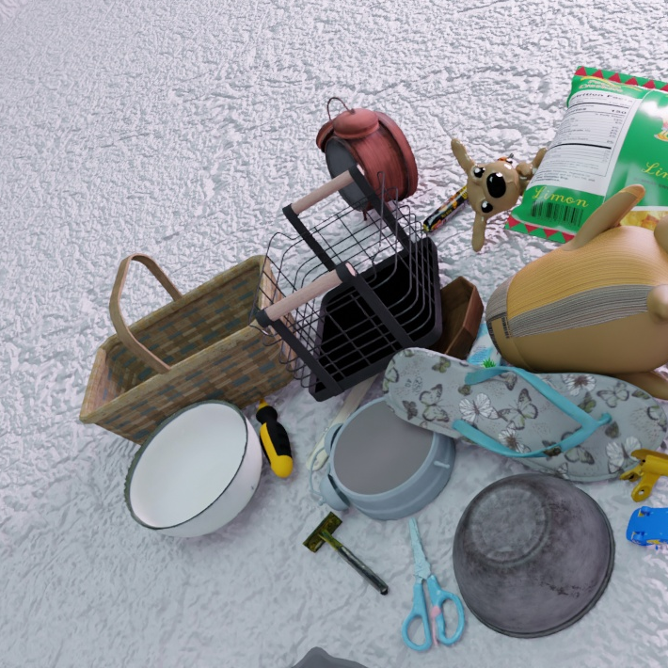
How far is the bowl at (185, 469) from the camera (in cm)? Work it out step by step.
Edges: (129, 470), (262, 470)
Physical size: about 14.3 cm
Size in pixels = 262 - 129 = 133 px
Focal length: about 860 px
Depth = focal length * physical size / size in pixels = 860 * 14.3 / 133 = 92.5 cm
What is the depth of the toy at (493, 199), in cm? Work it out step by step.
Edges: (545, 147), (474, 250)
Physical size: about 14.5 cm
Size in pixels = sqrt((545 - 474)^2 + (250 - 147)^2) = 125 px
Depth = focal length * physical size / size in pixels = 860 * 14.5 / 125 = 99.8 cm
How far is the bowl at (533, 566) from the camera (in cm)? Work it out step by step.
Edges: (533, 473), (533, 637)
Physical size: about 14.0 cm
Size in pixels = 637 - 473 = 164 px
Depth = focal length * physical size / size in pixels = 860 * 14.0 / 164 = 73.4 cm
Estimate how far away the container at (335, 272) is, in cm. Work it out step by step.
Edges: (283, 208), (384, 369)
Physical size: about 20.7 cm
Size in pixels = sqrt((384 - 283)^2 + (369 - 208)^2) = 190 px
Depth = focal length * physical size / size in pixels = 860 * 20.7 / 190 = 93.7 cm
